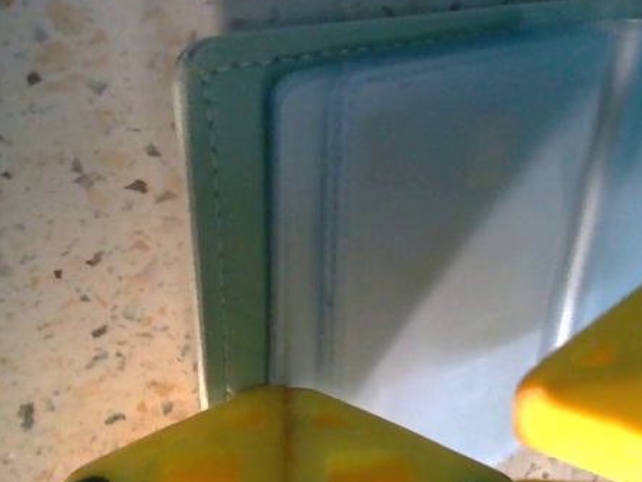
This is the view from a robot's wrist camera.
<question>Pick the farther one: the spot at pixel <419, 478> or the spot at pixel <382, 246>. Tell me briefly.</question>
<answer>The spot at pixel <382, 246>, by depth.</answer>
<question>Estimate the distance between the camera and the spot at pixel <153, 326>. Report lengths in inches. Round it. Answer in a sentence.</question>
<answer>The spot at pixel <153, 326> sits about 3 inches away.</answer>
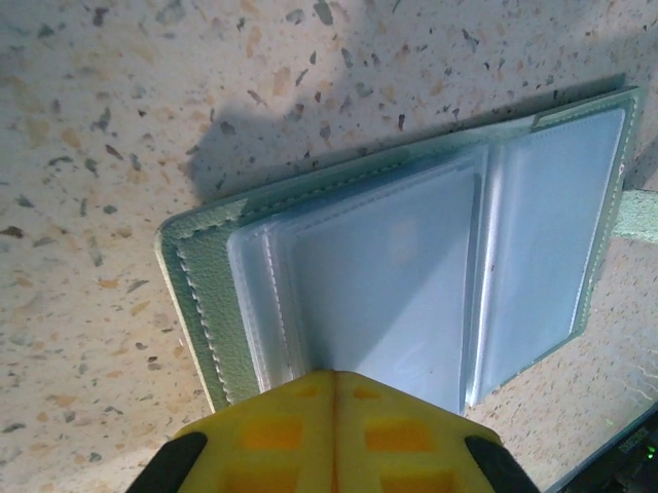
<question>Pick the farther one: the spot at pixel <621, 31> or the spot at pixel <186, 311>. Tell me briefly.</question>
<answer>The spot at pixel <621, 31>, by depth.</answer>
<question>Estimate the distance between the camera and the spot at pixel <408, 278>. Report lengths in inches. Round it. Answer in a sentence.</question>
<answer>The spot at pixel <408, 278> sits about 4 inches away.</answer>
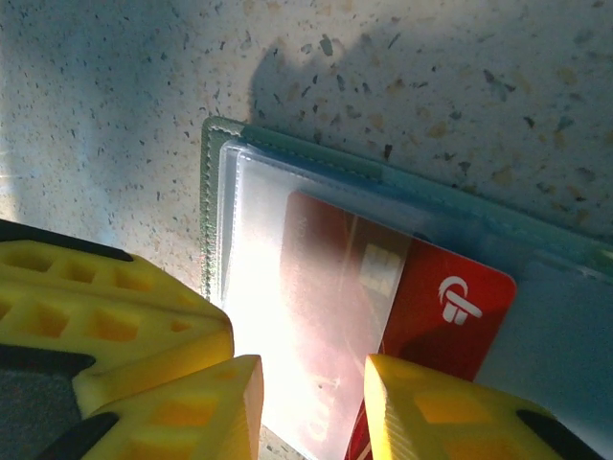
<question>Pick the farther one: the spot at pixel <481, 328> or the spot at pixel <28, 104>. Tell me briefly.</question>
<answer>The spot at pixel <28, 104>, by depth.</answer>
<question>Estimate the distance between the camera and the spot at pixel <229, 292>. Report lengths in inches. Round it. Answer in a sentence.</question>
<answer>The spot at pixel <229, 292> sits about 5 inches away.</answer>
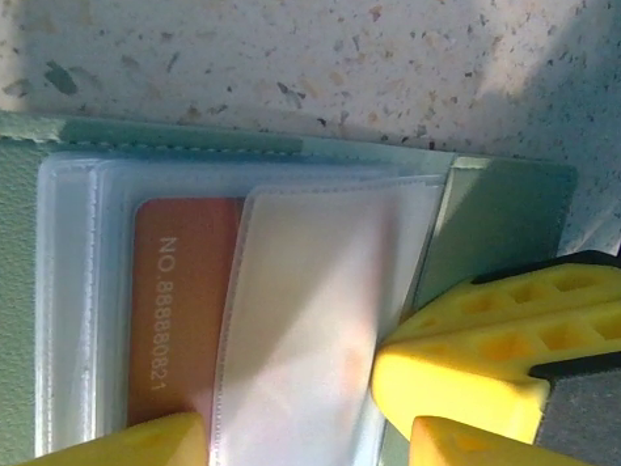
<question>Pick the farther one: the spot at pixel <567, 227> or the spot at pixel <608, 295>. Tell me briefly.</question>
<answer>The spot at pixel <567, 227>, by depth.</answer>
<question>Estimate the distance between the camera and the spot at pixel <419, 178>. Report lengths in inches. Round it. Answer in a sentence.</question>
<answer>The spot at pixel <419, 178> sits about 5 inches away.</answer>
